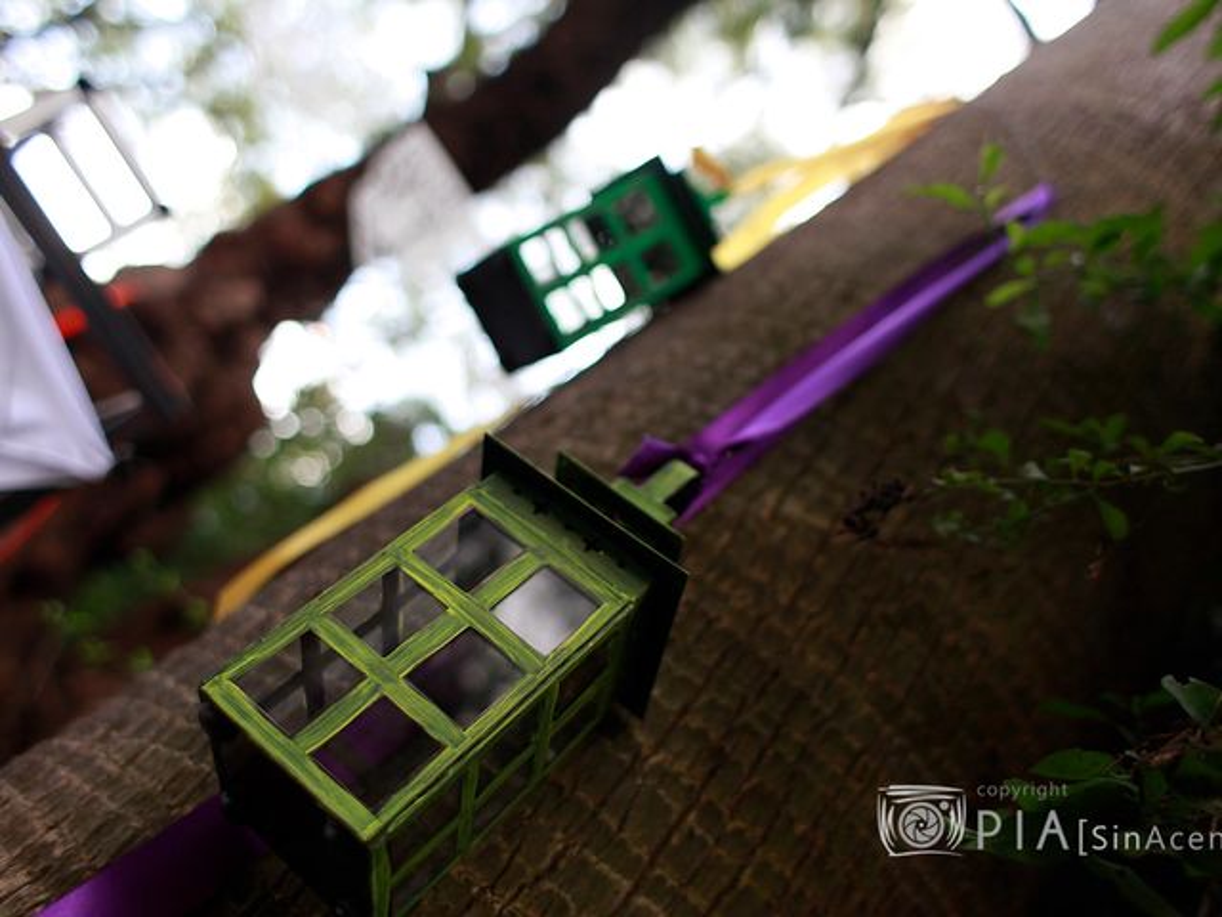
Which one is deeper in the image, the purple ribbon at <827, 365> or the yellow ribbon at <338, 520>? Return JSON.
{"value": "yellow ribbon"}
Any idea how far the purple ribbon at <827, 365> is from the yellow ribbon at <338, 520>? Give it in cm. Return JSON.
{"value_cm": 25.5}
